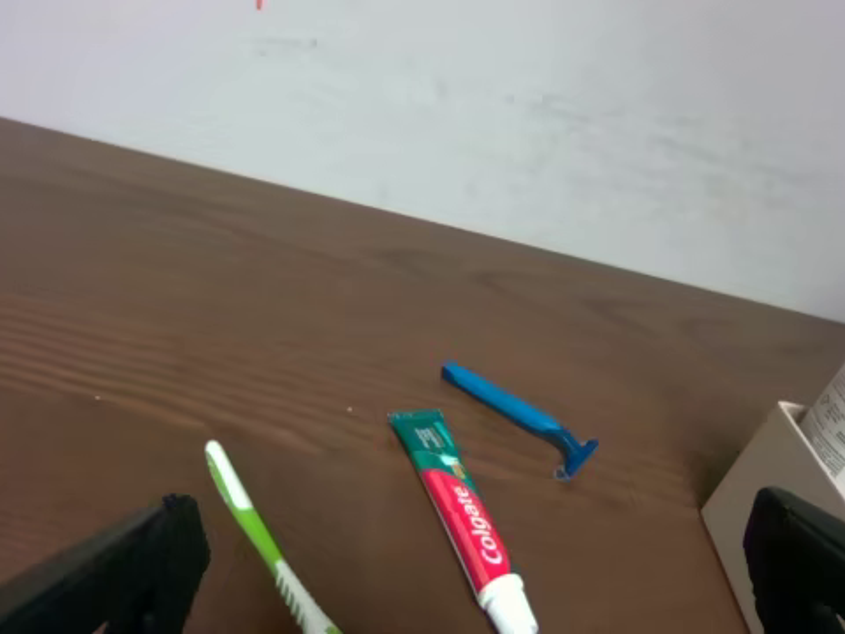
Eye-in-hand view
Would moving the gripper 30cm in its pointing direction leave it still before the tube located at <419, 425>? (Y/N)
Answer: N
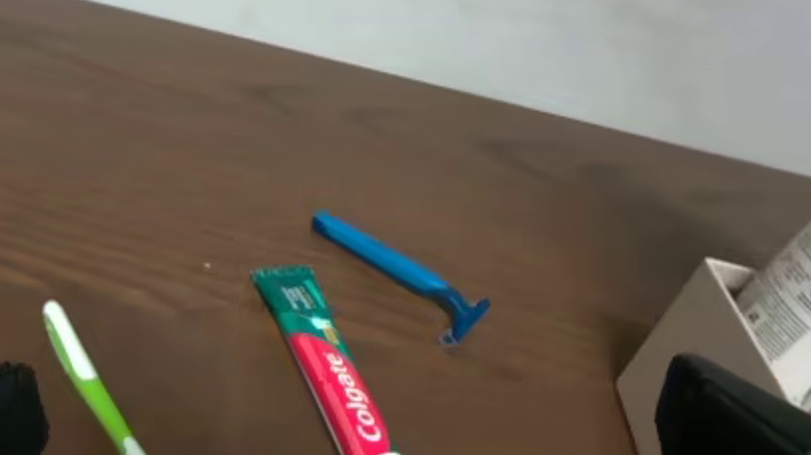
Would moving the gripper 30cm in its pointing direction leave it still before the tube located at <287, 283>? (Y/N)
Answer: N
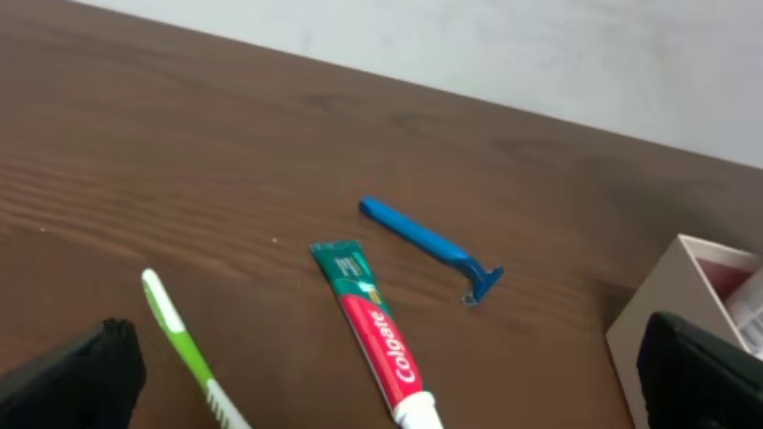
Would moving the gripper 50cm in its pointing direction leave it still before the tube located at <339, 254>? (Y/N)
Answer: N
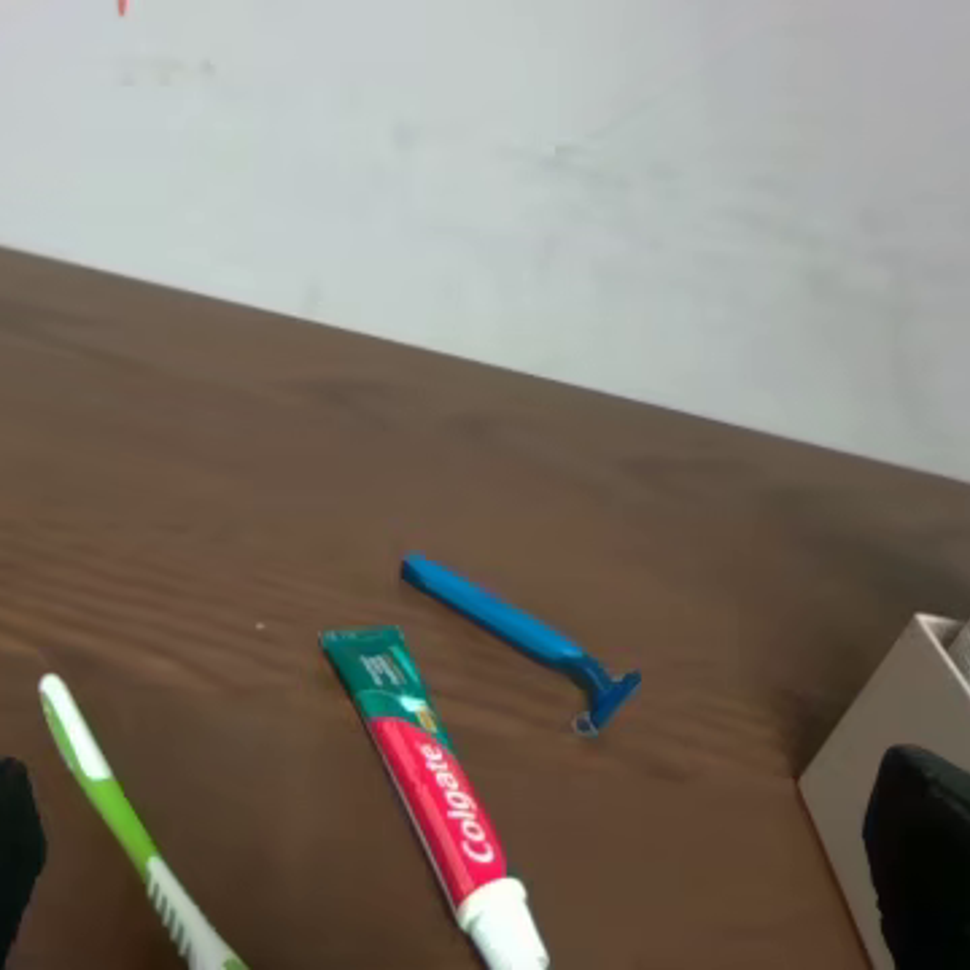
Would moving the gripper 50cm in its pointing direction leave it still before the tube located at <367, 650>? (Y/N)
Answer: N
